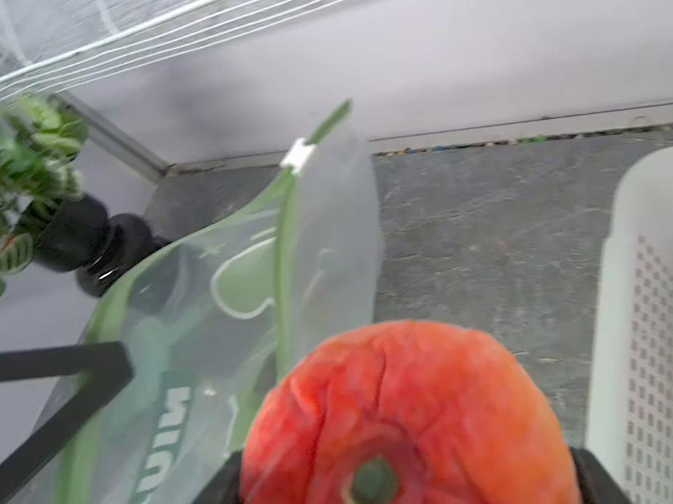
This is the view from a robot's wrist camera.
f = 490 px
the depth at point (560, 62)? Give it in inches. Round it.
Roughly 16 inches from the viewpoint.
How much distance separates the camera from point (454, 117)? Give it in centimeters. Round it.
The camera is 51 centimeters from point (454, 117).
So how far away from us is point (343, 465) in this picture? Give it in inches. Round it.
Somewhere near 3 inches.
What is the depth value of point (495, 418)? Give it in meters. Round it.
The camera is 0.07 meters from point (495, 418).
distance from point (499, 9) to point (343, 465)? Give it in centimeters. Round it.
40 centimeters or so.
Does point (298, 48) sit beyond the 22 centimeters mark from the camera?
yes
